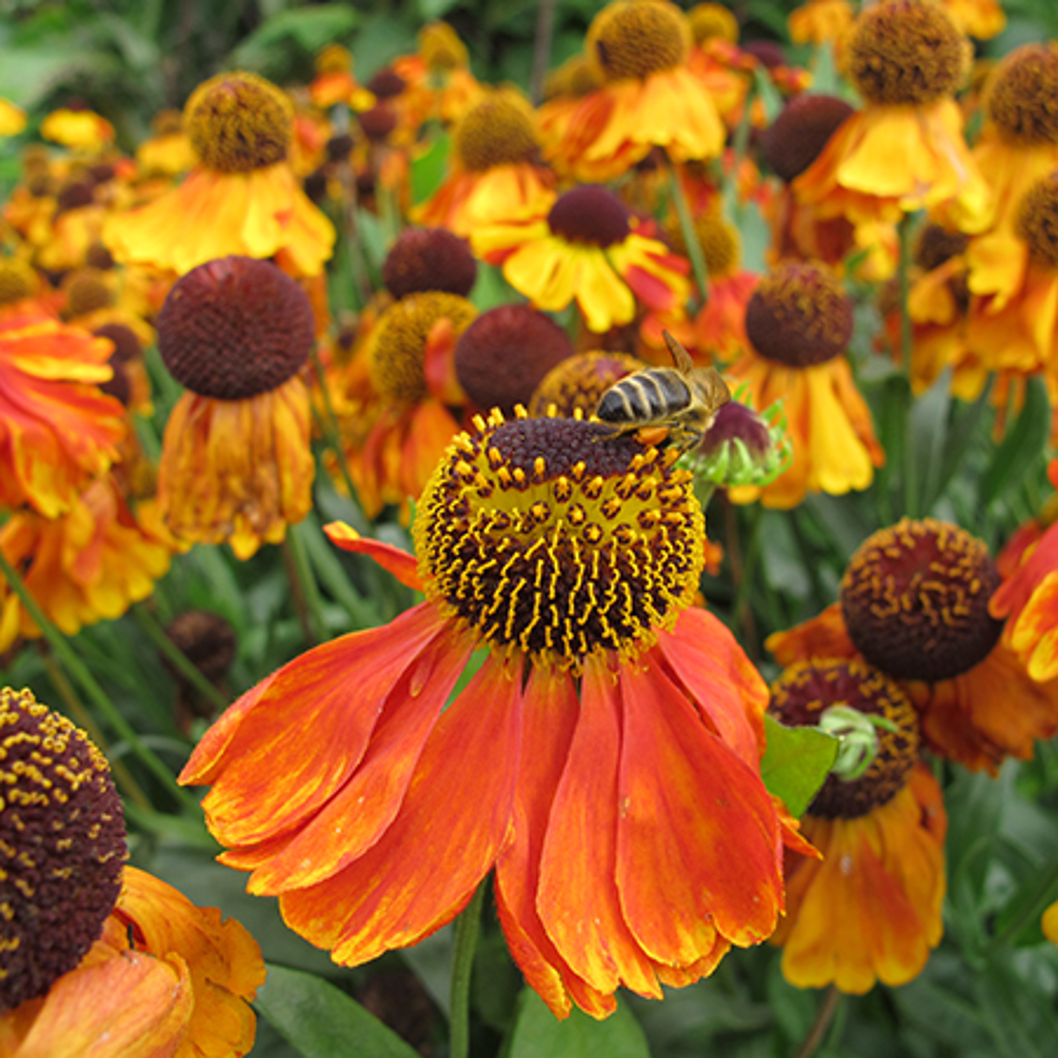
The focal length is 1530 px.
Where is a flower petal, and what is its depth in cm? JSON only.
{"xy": [429, 833], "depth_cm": 12.4}
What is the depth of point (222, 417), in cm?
19.2
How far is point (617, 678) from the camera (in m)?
0.133
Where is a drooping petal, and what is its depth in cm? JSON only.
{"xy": [530, 845], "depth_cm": 12.4}
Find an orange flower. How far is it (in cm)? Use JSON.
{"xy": [525, 737], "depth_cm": 13.0}
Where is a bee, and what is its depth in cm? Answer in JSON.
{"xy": [666, 400], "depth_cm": 12.9}
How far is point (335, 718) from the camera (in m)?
0.131
